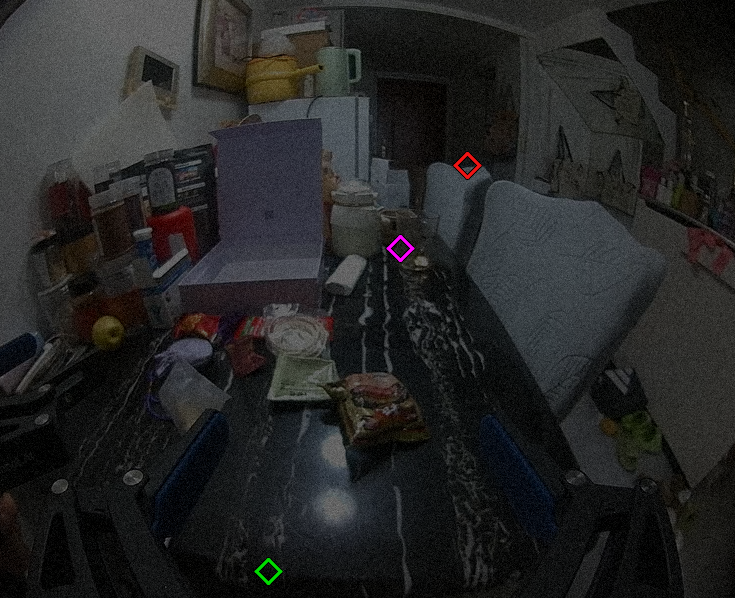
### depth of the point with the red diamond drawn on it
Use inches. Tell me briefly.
126.7 inches, roughly.

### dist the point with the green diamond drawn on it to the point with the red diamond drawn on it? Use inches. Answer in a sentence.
My estimate is 148.2 inches.

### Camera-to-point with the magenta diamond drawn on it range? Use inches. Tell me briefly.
Approximately 23.3 inches.

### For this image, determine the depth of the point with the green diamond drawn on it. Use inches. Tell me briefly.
Looks like 5.5 inches.

